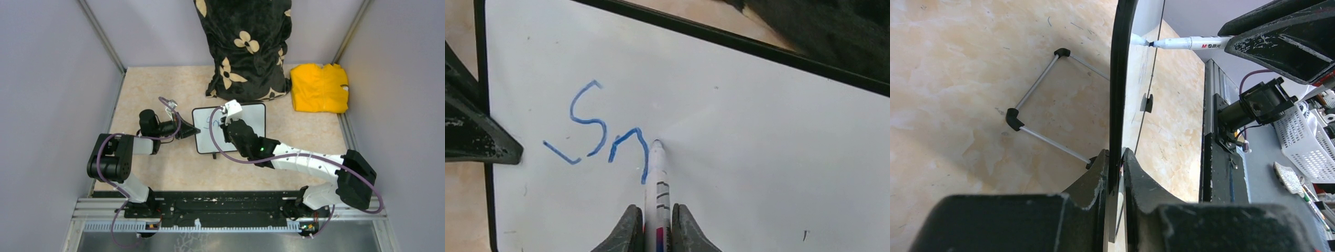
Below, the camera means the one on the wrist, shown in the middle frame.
The vector from the white marker at (659, 211) to point (721, 34) has a length of 8.4 cm.
The vector from point (554, 35) to the board at (832, 174) has a length of 14.8 cm.
The vector from point (872, 61) to point (531, 223) has a length of 29.9 cm.
